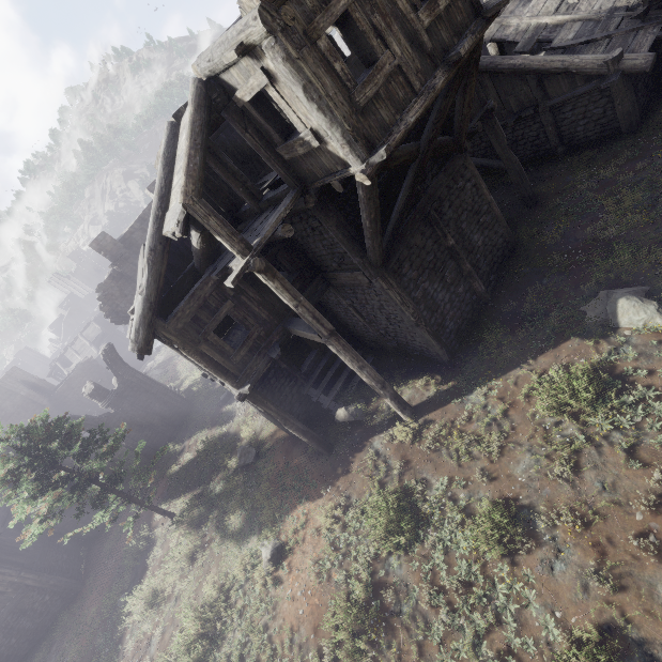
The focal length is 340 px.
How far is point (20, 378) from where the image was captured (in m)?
36.6

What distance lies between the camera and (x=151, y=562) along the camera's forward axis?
15.7 meters

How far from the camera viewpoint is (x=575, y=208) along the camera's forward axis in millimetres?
11872

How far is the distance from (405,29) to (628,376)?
8.57m

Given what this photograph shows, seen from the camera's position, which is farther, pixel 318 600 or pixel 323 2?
pixel 318 600

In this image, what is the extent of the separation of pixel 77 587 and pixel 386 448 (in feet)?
64.7

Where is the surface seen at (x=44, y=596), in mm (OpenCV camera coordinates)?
(-14948, 13834, 17631)

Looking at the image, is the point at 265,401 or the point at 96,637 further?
the point at 96,637

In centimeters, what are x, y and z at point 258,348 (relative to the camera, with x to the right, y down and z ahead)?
(-231, 55, 1081)

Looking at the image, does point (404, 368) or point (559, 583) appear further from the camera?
point (404, 368)

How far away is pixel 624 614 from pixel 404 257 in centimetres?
854

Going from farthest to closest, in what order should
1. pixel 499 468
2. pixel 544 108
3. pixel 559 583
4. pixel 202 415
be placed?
pixel 202 415 > pixel 544 108 > pixel 499 468 > pixel 559 583

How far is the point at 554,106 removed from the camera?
1375cm

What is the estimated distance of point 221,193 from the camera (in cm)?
1154

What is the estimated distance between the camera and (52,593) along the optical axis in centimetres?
1779

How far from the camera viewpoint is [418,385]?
1178 cm

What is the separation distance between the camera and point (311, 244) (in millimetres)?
10283

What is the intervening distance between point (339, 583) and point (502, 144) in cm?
1481

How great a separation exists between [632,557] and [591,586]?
86 centimetres

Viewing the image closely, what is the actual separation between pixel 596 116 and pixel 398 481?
15333 mm

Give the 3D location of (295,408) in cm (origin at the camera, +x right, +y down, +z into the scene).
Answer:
(-148, 321, 1417)

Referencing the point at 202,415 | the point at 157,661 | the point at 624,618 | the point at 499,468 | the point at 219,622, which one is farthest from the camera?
the point at 202,415

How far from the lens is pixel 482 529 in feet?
24.4
